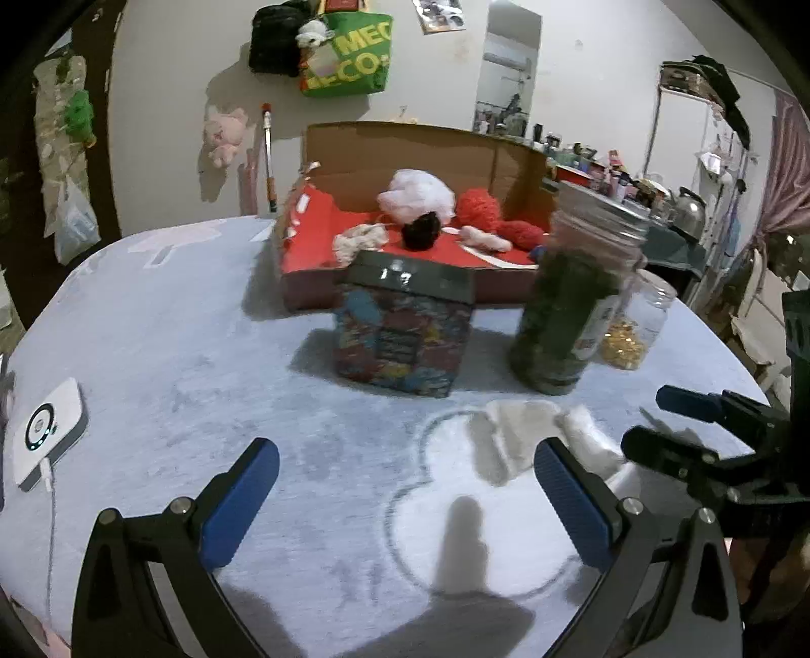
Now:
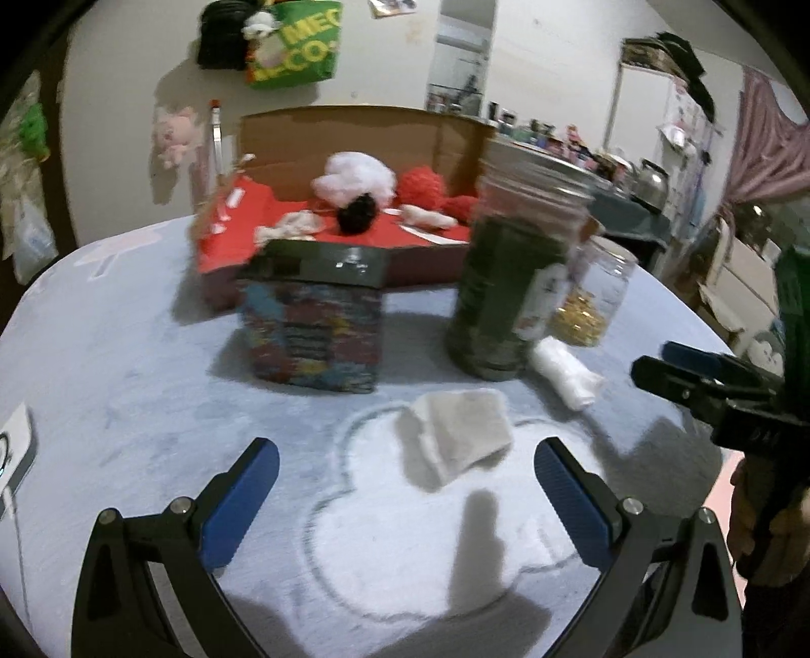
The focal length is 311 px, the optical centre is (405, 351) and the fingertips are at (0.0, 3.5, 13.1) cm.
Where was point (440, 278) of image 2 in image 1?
[502, 298]
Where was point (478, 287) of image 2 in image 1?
[546, 310]
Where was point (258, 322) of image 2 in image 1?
[353, 324]
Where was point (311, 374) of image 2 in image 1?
[395, 376]
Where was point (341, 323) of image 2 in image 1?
[434, 333]
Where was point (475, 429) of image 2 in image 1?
[537, 433]
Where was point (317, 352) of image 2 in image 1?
[404, 356]
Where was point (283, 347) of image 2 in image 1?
[373, 349]
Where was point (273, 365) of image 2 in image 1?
[358, 365]
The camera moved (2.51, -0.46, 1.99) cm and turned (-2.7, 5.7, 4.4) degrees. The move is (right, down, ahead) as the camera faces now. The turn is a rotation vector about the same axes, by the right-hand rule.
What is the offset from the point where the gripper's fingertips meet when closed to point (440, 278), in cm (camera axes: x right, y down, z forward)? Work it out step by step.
In image 1: (502, 298)
Lens distortion: too large to triangulate
Depth: about 24.2 cm
Right of the camera = (x - centre x) * depth / focal length = (440 - 405) * 24.2 / 311 = 2.7 cm
Down from the camera = (y - centre y) * depth / focal length = (278 - 351) * 24.2 / 311 = -5.7 cm
From the fingertips = (right, down, depth) - fingertips = (2.7, -5.7, 24.2) - (0.0, 3.5, 13.1) = (2.7, -9.2, 11.1) cm
Between the fingers? no
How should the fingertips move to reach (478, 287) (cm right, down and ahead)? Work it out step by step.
In image 1: (546, 310)
Lens distortion: too large to triangulate
Depth: about 15.2 cm
Right of the camera: about 3.7 cm
Down from the camera: about -3.2 cm
From the fingertips = (right, down, depth) - fingertips = (3.7, -3.2, 15.2) - (0.0, 3.5, 13.1) = (3.7, -6.7, 2.1) cm
Between the fingers? no
